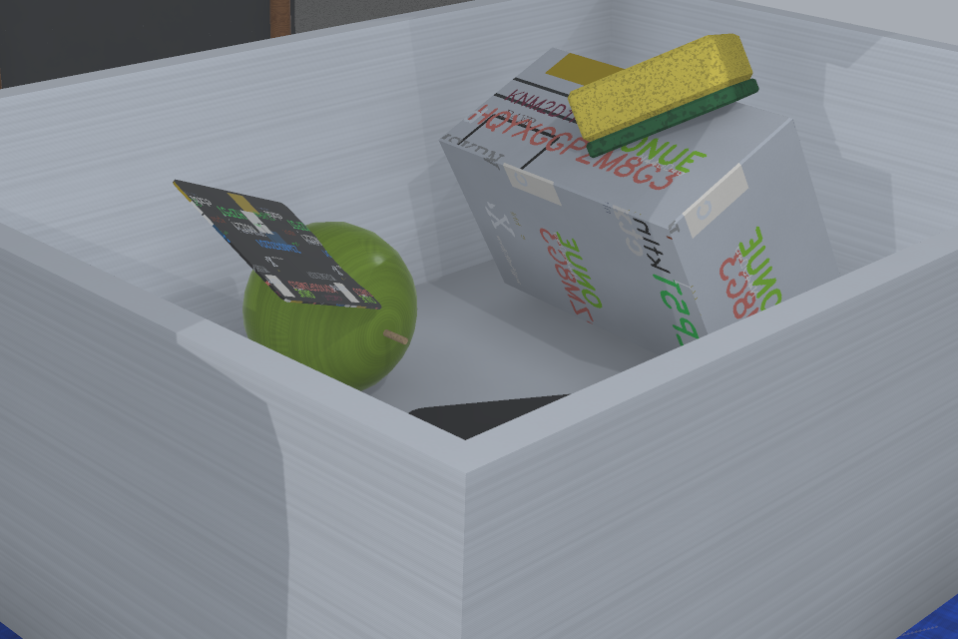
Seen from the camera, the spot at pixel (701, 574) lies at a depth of 396 mm.
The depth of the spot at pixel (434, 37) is 693 mm.
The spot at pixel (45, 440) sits 436 mm from the camera.
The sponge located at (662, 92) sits 606 mm from the camera.
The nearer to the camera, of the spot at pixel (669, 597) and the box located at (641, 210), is the spot at pixel (669, 597).
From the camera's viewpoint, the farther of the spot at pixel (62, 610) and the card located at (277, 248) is the card located at (277, 248).
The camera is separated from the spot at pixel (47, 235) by 584 mm.
